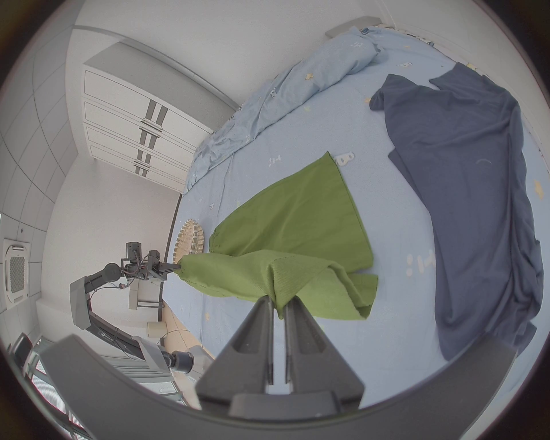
> Looking at this photo, what's the depth of the surface at [319, 104], in cm?
41 centimetres.
> Tell me how far into the scene the surface at [290, 92] sits, measured from the camera. In cm, please.
47 centimetres.
> Can you tell how far the surface at [216, 319] is from the camera, in cm?
43 centimetres.
> From where this photo was taken, how far away is the surface at [260, 196], in cm?
45 centimetres.
> closest to cam between the surface at [188, 227] and the surface at [308, 233]?
The surface at [308, 233].
> Guess how far the surface at [159, 332] is from the lens. In cm, please.
206 centimetres.
> Length of the straight line joining the surface at [260, 196] and the surface at [290, 92], in cm?
44 centimetres.
